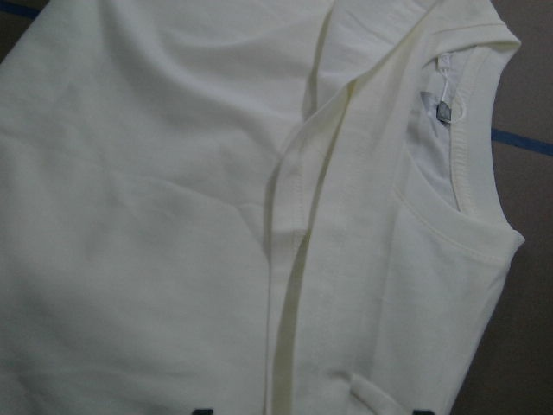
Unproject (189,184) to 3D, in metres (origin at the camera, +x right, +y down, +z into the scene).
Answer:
(-0.052, -0.013, 0.238)

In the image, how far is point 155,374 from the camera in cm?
18.6

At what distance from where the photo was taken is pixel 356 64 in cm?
28.8

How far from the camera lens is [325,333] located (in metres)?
0.21

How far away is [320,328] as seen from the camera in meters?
0.21

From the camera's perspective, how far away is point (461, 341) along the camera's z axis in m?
0.21

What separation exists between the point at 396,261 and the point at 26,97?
254mm

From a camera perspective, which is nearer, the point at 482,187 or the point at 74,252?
the point at 74,252

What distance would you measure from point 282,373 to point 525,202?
18.5cm

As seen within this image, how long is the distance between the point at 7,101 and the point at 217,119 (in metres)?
0.14

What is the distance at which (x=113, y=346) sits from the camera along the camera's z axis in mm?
191

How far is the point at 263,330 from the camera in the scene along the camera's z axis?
0.20 metres

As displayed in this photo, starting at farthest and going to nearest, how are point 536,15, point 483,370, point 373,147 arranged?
point 536,15
point 373,147
point 483,370

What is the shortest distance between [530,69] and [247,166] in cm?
23.2

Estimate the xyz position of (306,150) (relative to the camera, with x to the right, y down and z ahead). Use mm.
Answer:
(18, -35, 254)

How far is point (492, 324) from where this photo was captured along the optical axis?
0.22 meters

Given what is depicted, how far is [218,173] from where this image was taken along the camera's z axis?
243mm

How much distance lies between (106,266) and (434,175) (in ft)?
0.65

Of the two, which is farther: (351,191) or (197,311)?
(351,191)

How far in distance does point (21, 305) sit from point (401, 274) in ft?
0.65

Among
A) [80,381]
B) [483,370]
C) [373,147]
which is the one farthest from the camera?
[373,147]

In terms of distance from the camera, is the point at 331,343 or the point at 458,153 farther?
the point at 458,153

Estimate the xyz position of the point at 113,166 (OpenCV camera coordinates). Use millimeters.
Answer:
(-99, -24, 241)
